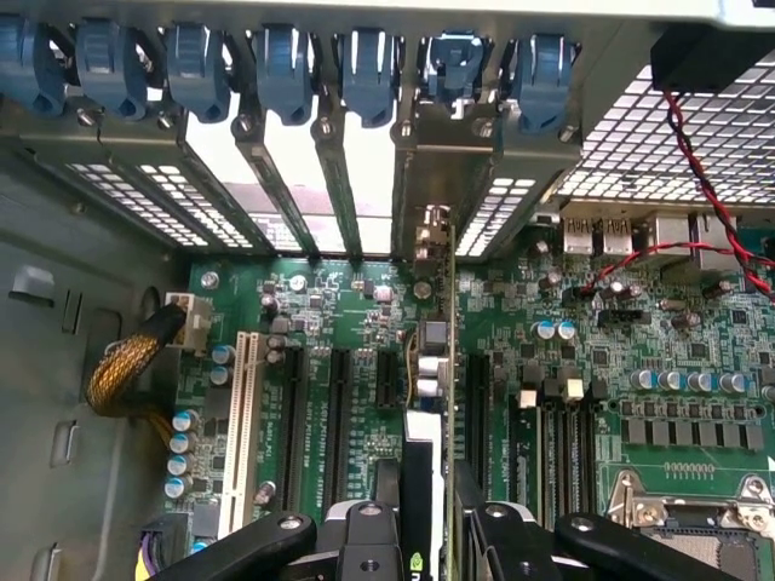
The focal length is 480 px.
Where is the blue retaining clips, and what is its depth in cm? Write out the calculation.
Position in the image: (363, 67)
Edge pixels: (342, 77), (392, 78)
Apparent span = √((392 − 342)² + (78 − 77)²) = 50 px
Physical span ≈ 1.1 cm
Depth = focal length × physical span / apparent span = 480 × 1.1 / 50 = 10.6 cm
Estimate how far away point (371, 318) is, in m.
0.22
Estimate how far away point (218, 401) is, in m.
0.21
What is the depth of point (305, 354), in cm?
21.8
